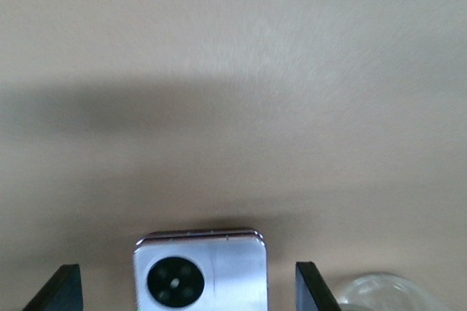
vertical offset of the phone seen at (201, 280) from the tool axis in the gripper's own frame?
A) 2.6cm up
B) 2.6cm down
B
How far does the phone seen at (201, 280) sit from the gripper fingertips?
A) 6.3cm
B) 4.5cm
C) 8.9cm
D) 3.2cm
B
